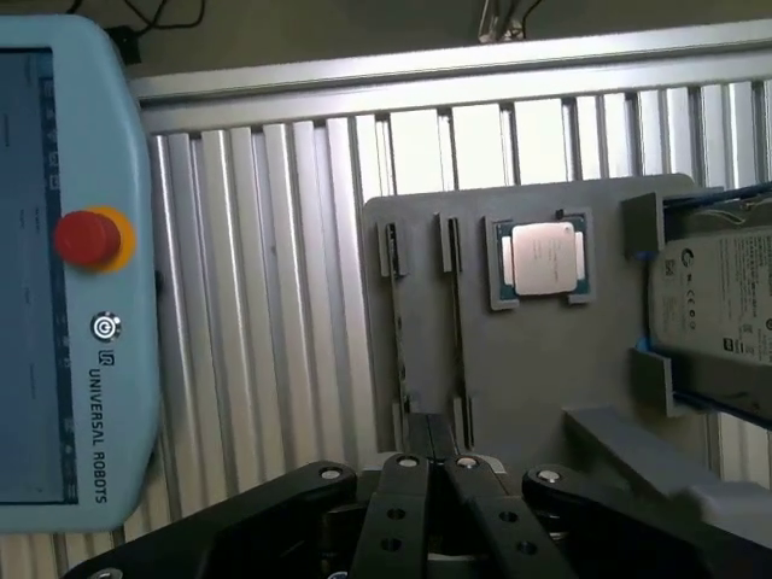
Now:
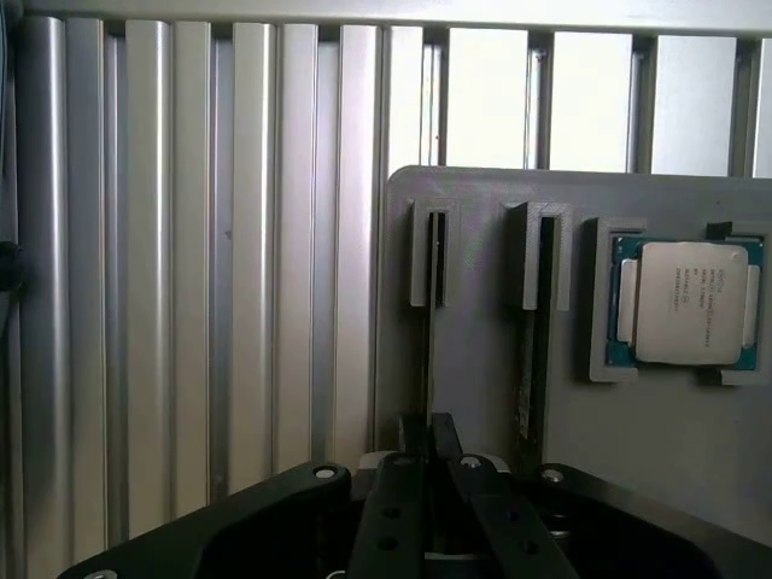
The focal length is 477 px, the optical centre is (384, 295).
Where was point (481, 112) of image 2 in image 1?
[414, 160]
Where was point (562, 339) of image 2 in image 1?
[476, 288]
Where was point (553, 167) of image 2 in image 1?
[459, 187]
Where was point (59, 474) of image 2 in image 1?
[189, 403]
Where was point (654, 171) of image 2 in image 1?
[521, 182]
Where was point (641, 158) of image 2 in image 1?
[515, 174]
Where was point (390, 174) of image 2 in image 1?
[364, 203]
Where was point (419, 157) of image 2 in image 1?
[380, 191]
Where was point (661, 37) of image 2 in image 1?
[516, 103]
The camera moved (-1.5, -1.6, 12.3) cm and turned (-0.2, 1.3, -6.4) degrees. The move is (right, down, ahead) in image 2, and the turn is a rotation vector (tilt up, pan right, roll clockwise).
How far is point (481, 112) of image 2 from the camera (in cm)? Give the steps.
In image 1: (414, 160)
Lens distortion: small
Corrected for the turn = (414, 160) rotated by (0.2, -1.3, 6.4) degrees = (418, 162)
Parallax in x = 418 − 481 = -63 px
Pixels from centre = 418 − 384 = 34 px
Depth = (focal length × move right − pixels from centre × move ahead) / parallax = (477 × (-1.5) − 34 × 12.3) / (-63) = (-715.5 − 418.2) / (-63) = -1133.7 / (-63) = 18.0 cm
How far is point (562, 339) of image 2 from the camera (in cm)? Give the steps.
In image 1: (476, 288)
Lens distortion: small
Corrected for the turn = (476, 288) rotated by (0.2, -1.3, 6.4) degrees = (465, 296)
Parallax in x = 465 − 562 = -97 px
Pixels from centre = 465 − 384 = 81 px
Depth = (focal length × move right − pixels from centre × move ahead) / parallax = (477 × (-1.5) − 81 × 12.3) / (-97) = (-715.5 − 996.3) / (-97) = -1711.8 / (-97) = 17.6 cm
